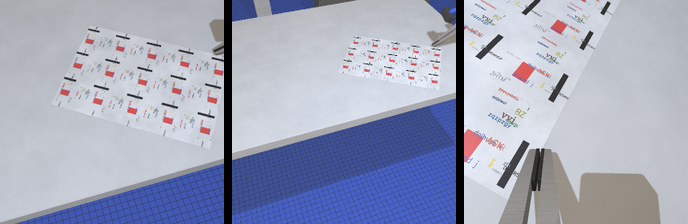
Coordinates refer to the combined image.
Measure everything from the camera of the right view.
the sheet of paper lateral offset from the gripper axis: left: 42 mm
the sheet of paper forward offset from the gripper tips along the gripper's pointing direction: 43 mm
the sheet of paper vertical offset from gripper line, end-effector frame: up: 51 mm
